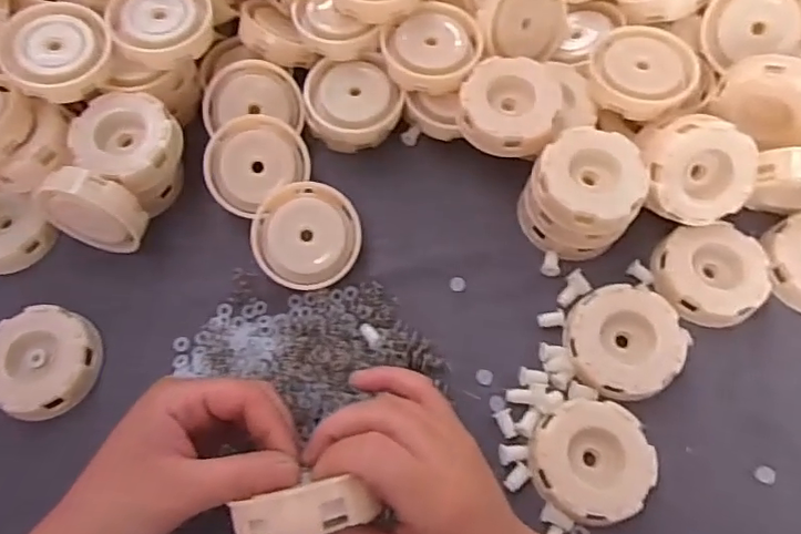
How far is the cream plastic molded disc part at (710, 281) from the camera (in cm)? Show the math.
Edges: (650, 270), (770, 270)
Physical span ≈ 7.7 cm
Apparent span = 770 - 650 = 120 px
Focal length ≈ 630 px
Distance = focal length × physical span / apparent span = 630 × 7.7 / 120 = 40.4 cm
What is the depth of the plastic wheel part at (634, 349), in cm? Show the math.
Edges: (562, 340), (691, 340)
Physical span ≈ 7.8 cm
Apparent span = 691 - 562 = 129 px
Distance = focal length × physical span / apparent span = 630 × 7.8 / 129 = 38.1 cm
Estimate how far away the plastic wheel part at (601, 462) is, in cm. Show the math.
Edges: (528, 462), (659, 463)
Physical span ≈ 7.4 cm
Apparent span = √((659 - 528)² + (463 - 462)²) = 131 px
Distance = focal length × physical span / apparent span = 630 × 7.4 / 131 = 35.6 cm
